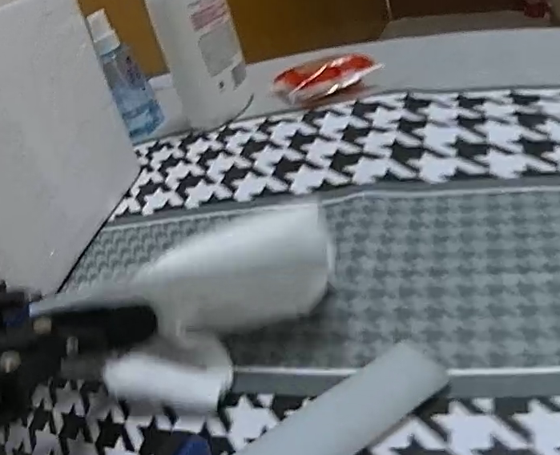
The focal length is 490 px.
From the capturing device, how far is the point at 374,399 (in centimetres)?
13.5

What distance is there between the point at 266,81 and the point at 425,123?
0.210 metres

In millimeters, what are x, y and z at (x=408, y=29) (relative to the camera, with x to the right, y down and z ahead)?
(836, -1447, 3253)

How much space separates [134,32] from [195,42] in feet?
4.418

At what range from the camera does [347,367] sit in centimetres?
16.0

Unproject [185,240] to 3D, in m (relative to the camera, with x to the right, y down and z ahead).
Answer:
(-0.052, 0.006, 0.267)

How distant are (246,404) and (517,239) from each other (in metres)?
0.124

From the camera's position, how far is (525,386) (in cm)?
12.9

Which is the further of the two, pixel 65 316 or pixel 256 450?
pixel 65 316

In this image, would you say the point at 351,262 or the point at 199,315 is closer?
the point at 199,315

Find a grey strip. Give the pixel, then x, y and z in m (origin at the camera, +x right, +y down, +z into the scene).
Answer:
[323,439], at (0.010, 0.060, 0.130)

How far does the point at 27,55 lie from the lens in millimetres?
257

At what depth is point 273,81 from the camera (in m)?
0.414

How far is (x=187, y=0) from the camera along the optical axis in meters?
0.338

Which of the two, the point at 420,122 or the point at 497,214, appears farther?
the point at 420,122

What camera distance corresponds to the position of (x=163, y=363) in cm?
17.2

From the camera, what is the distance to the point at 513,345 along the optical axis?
14.3 centimetres

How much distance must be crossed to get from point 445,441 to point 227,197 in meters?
0.197
